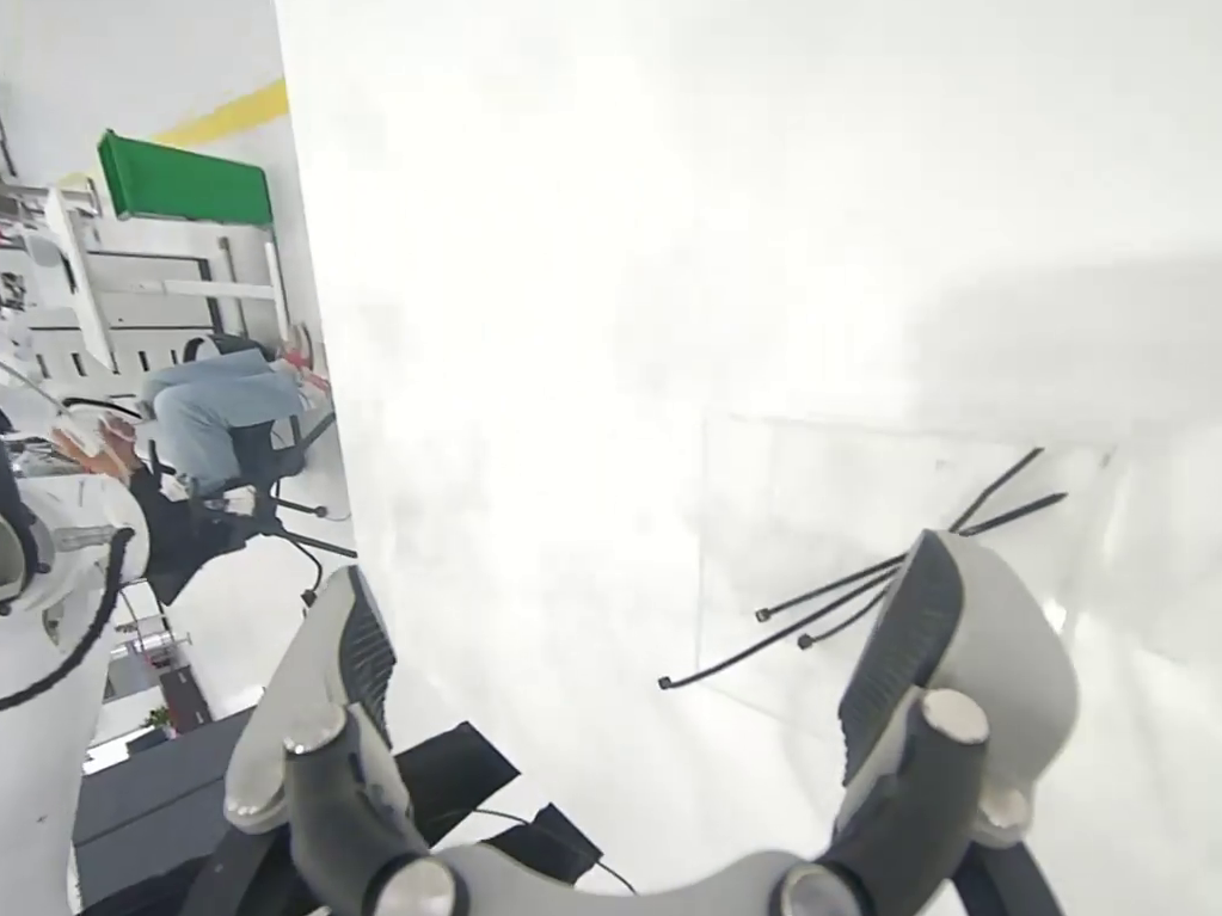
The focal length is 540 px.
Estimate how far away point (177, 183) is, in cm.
186.8
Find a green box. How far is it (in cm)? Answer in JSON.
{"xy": [183, 180], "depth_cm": 188.0}
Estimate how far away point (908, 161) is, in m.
0.138
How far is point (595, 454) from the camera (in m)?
0.249
